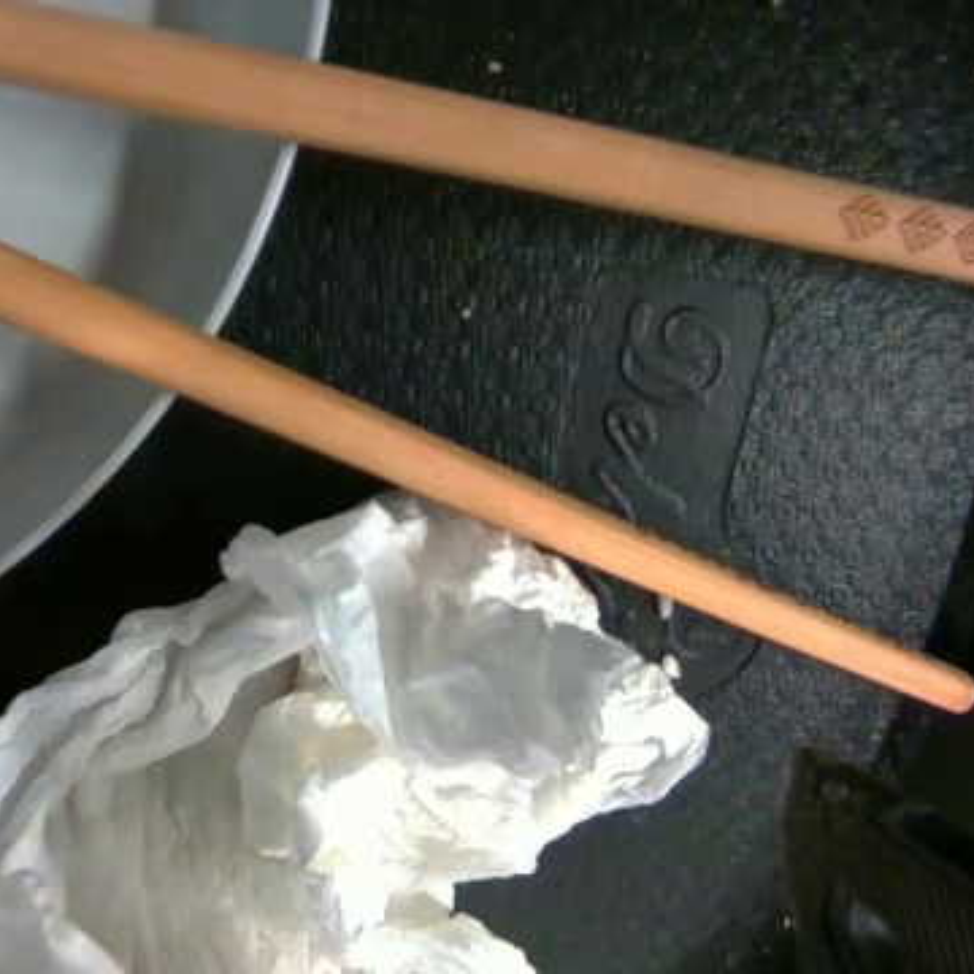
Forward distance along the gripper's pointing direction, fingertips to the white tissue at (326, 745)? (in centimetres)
0.6
